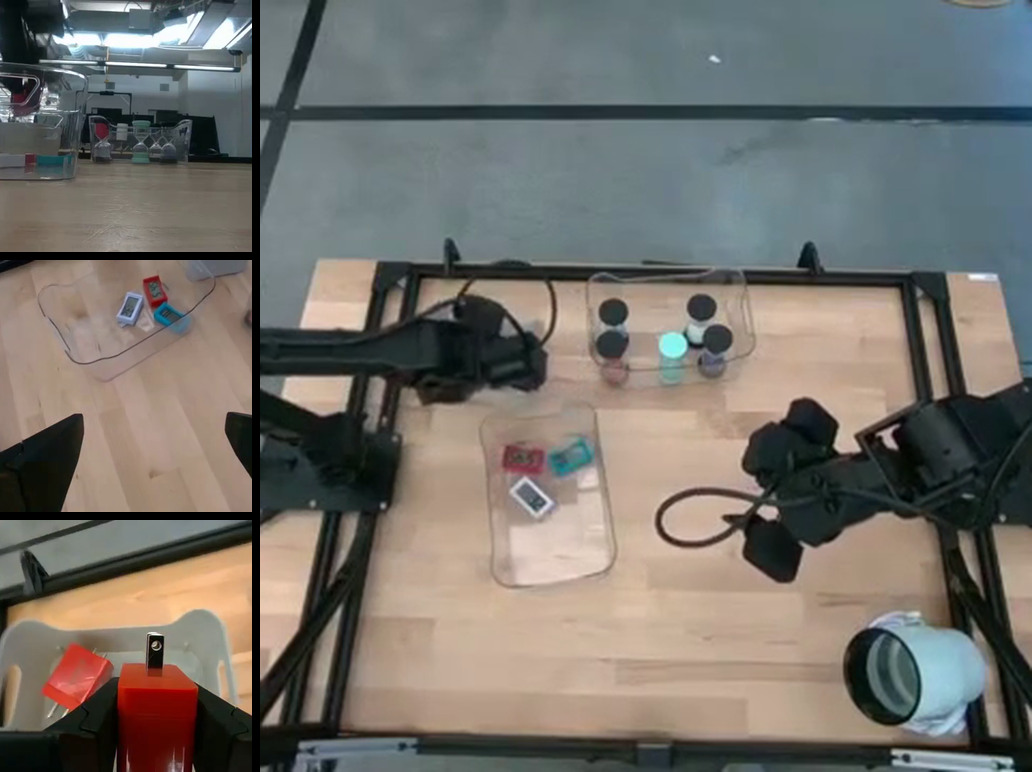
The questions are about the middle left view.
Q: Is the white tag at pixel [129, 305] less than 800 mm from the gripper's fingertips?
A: yes
